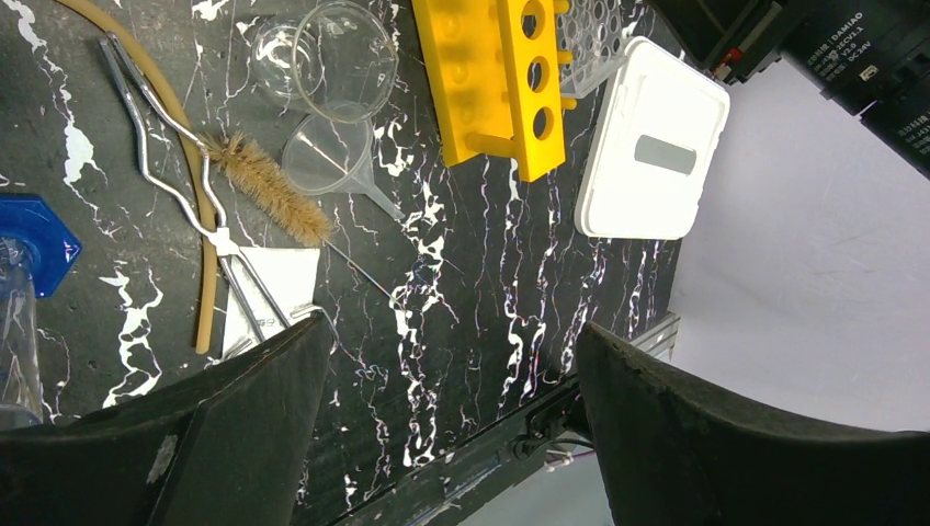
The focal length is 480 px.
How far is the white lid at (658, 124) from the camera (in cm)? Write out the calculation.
True size ≈ 21.3 cm
Edges: (623, 237), (679, 61)
Size in the image = √((679 - 623)² + (237 - 61)²) = 185 px
Depth = focal length × true size / size in the image = 480 × 21.3 / 185 = 55.3 cm
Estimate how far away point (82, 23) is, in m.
0.219
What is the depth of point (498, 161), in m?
0.425
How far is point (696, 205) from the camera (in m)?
0.699
